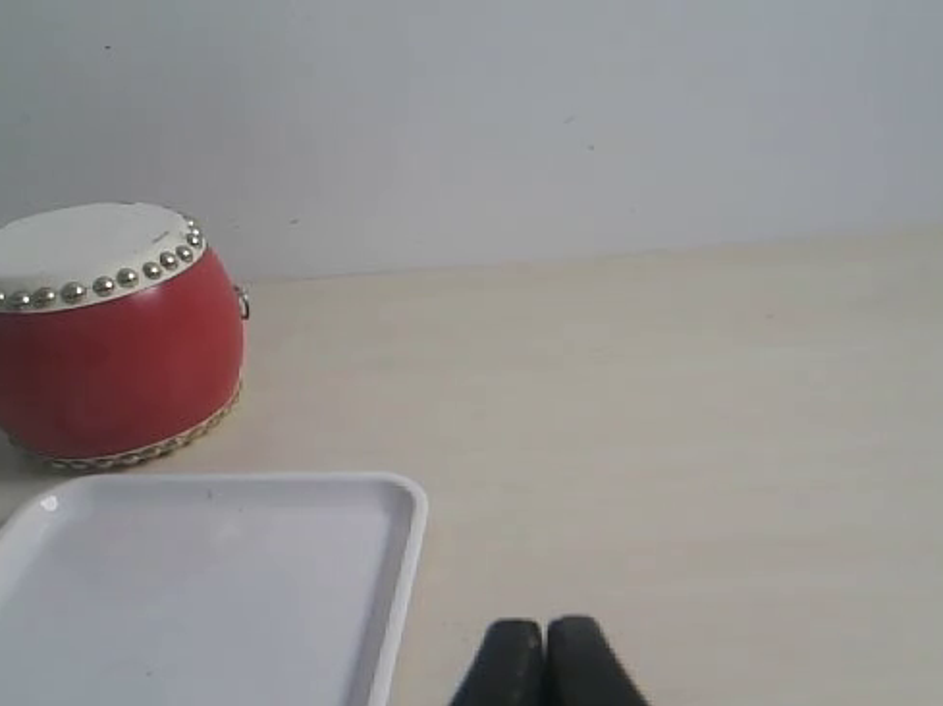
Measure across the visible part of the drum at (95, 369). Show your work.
Physical span ~ 14.1 cm
Opposite edges: (95, 205), (95, 467)
Span in pixels = 467 - 205 = 262 px
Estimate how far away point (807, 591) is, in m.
0.387
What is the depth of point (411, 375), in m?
0.555
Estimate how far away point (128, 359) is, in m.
0.458
